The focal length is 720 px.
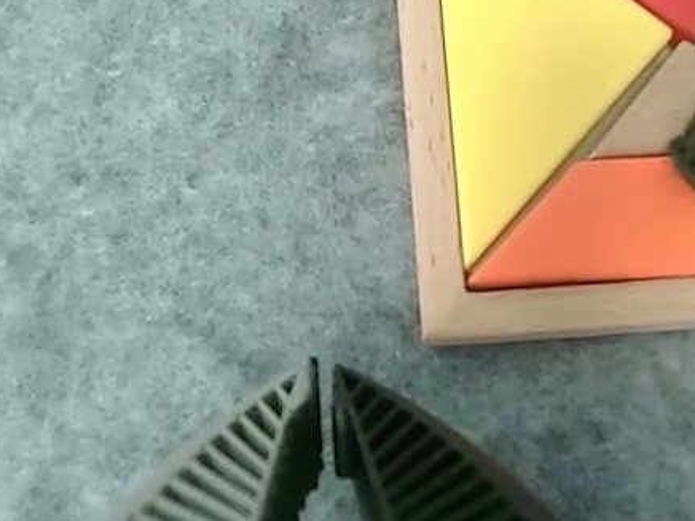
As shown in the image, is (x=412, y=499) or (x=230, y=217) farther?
(x=230, y=217)

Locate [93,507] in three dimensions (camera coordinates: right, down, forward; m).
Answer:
(-0.049, 0.047, 0.140)

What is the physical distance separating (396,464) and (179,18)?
0.10m

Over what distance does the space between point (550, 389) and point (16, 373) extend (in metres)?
0.10

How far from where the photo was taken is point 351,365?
142 mm

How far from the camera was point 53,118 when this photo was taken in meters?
0.15

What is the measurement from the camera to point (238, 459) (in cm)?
10.3

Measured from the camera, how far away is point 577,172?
0.14 metres

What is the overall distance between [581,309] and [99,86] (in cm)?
10.7

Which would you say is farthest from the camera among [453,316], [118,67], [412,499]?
[118,67]

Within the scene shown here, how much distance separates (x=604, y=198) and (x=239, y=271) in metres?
0.07

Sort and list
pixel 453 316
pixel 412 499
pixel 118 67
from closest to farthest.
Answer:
pixel 412 499
pixel 453 316
pixel 118 67

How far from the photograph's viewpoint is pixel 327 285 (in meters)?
0.14

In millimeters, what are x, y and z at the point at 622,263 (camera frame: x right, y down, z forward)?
(52, 1, 134)

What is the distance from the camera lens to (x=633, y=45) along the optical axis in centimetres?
14.0

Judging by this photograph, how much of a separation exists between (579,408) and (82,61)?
0.405ft

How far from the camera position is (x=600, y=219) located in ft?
0.45

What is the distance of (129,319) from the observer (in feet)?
0.48

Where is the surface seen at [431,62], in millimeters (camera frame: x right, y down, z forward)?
(16, -38, 142)

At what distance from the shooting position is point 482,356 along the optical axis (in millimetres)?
141

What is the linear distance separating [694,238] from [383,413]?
0.07 metres
